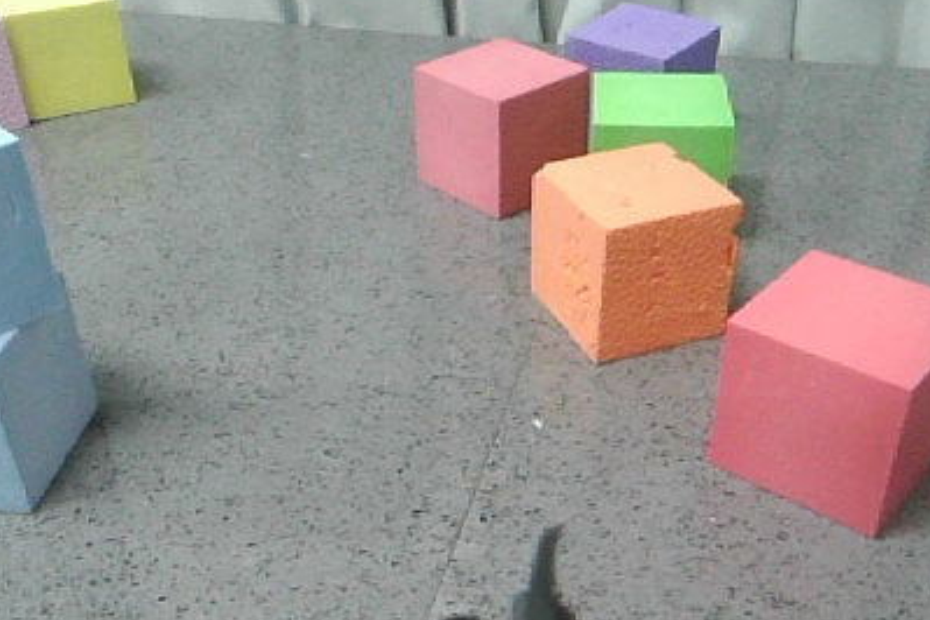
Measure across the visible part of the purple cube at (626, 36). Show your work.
Physical size ≈ 7.7 cm
Edge pixels: (570, 33), (719, 42)
Size in the image = √((719 - 570)² + (42 - 33)²) = 149 px
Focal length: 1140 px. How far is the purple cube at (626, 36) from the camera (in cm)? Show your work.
Depth = focal length · physical size / size in the image = 1140 · 7.7 / 149 = 58.9 cm
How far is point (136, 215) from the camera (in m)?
0.56
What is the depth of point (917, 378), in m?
0.34
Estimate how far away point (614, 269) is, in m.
0.43
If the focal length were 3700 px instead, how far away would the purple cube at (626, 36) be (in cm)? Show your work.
Depth = focal length · physical size / size in the image = 3700 · 7.7 / 149 = 191.2 cm
